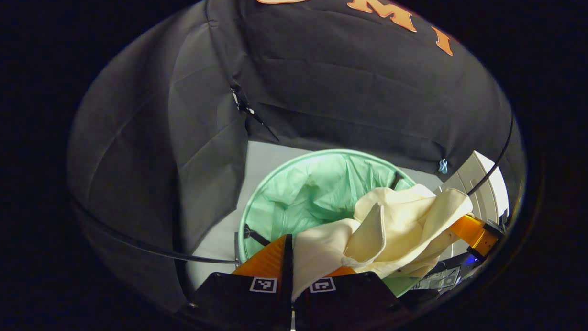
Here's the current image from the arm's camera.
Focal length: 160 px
Can you tell me which is farther away, the green laundry hamper at pixel (294, 196) or the spot at (217, 128)? -> The spot at (217, 128) is the more distant one.
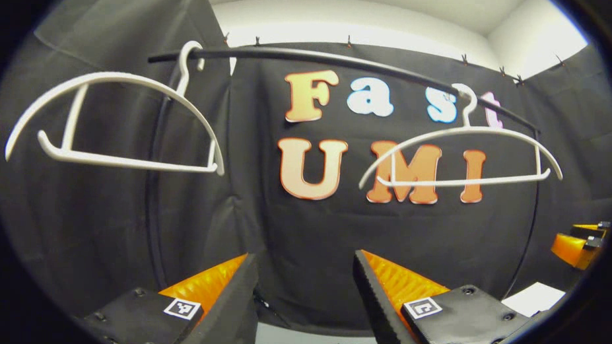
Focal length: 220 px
Can you tell me which is farther away, the spot at (328, 250) or the spot at (313, 13)? -> The spot at (313, 13) is the more distant one.
